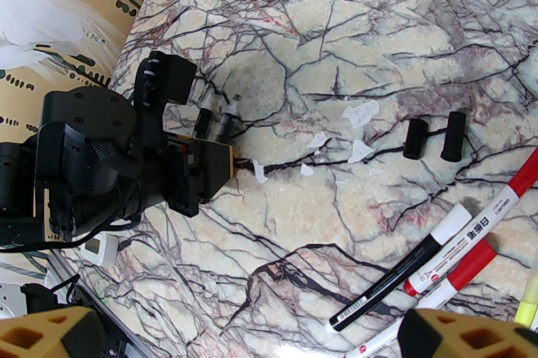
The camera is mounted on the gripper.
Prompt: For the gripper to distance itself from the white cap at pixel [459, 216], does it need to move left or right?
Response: Left

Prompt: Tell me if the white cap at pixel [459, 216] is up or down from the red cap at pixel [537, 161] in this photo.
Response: Down

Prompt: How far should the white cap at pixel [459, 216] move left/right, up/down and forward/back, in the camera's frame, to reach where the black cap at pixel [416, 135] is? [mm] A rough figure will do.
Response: Left 17 mm; up 57 mm; forward 46 mm

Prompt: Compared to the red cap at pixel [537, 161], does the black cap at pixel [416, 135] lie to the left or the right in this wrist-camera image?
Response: Left

